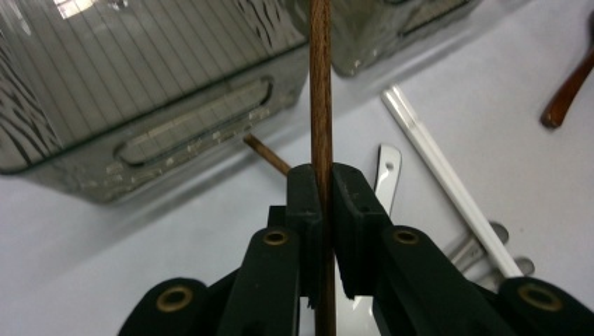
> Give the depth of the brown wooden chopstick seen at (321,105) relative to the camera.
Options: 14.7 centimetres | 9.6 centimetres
9.6 centimetres
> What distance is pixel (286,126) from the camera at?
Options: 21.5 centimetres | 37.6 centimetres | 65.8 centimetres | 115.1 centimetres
21.5 centimetres
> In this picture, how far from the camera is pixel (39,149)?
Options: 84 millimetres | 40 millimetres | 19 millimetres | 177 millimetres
177 millimetres
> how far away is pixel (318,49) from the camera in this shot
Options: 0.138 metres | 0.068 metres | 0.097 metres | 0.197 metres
0.097 metres
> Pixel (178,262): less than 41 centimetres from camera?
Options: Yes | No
Yes
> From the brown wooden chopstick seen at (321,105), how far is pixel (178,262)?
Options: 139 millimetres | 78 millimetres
139 millimetres
